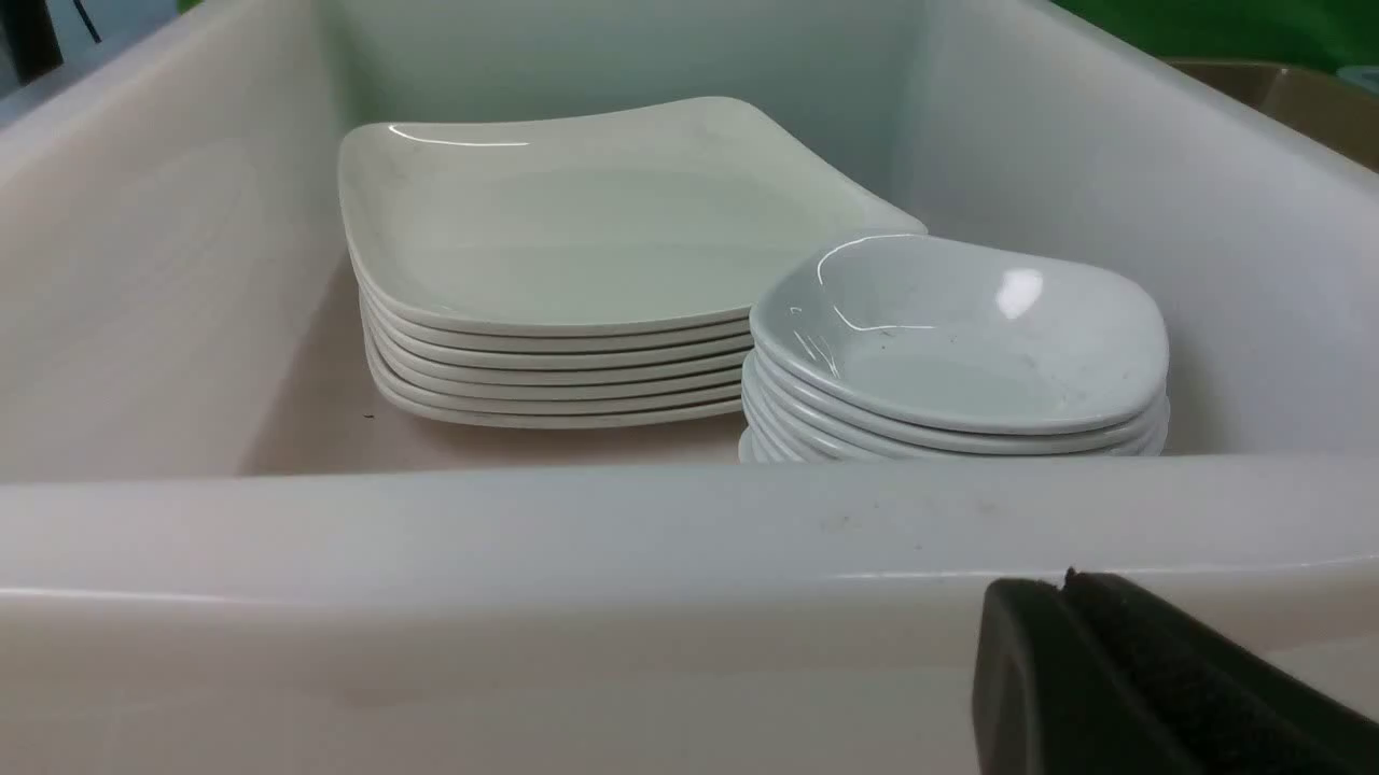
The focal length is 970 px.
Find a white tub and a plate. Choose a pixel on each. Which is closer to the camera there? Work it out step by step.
White tub: at (686, 617), depth ≈ 13.8 cm
Plate: at (610, 224), depth ≈ 45.8 cm
Compare the depths: 13.8 < 45.8
Answer: white tub
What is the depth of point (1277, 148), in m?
0.302
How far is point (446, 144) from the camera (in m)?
0.504
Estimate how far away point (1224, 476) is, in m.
0.152
